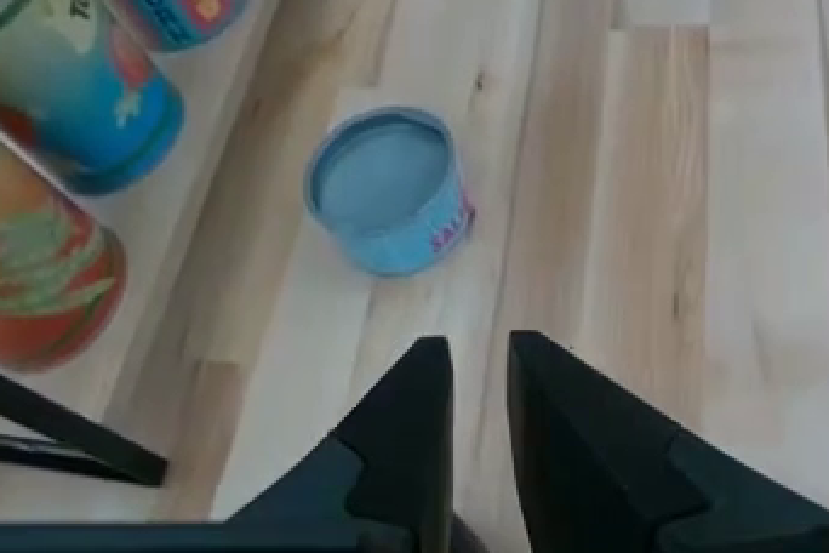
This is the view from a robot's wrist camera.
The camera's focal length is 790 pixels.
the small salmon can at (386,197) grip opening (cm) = 6.2
